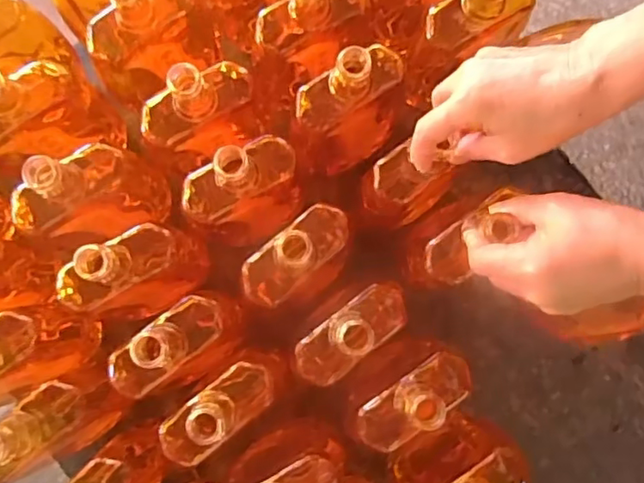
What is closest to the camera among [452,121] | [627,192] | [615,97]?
[615,97]

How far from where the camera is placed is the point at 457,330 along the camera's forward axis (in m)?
0.587

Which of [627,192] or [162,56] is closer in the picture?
[162,56]

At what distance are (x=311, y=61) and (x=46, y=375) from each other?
1.175 feet

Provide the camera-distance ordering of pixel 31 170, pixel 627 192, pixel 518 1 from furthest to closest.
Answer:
1. pixel 627 192
2. pixel 518 1
3. pixel 31 170

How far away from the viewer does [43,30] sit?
0.492 meters

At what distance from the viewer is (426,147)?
0.391m

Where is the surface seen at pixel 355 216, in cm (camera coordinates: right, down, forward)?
(3.2, -2.4, 54.8)

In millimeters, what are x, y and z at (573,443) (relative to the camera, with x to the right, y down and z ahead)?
(254, 203, 585)

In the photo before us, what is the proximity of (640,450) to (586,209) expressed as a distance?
0.357 metres

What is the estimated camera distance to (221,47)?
0.583 metres

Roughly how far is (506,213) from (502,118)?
0.076m

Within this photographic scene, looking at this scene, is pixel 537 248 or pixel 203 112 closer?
pixel 537 248

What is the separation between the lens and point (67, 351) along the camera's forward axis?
0.519 metres

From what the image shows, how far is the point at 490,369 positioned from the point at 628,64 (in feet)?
1.101

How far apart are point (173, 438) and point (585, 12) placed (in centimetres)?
93.5

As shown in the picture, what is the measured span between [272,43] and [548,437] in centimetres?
46.1

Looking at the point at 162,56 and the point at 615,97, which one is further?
the point at 162,56

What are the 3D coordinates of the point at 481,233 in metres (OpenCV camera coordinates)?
(0.112, -0.006, 0.407)

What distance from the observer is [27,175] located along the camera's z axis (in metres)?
0.414

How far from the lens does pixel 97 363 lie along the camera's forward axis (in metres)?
0.530

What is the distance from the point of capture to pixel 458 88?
36.0 cm

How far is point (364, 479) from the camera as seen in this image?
0.552m
